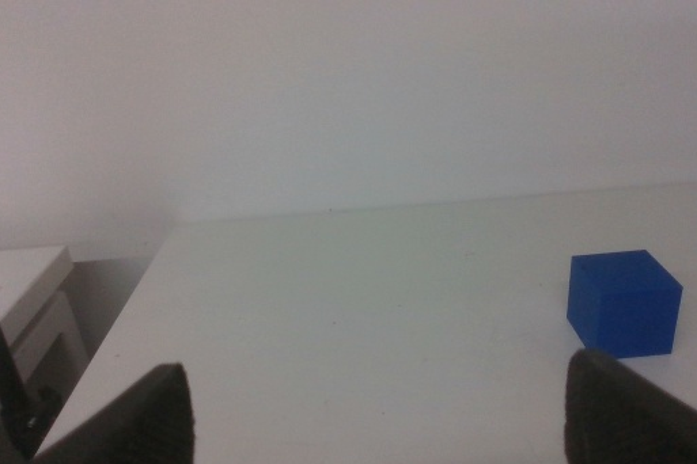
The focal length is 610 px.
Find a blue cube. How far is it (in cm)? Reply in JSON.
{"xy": [625, 301], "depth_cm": 37.5}
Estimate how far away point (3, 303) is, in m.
0.536
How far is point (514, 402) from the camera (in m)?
0.371
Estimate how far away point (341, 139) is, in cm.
62.8
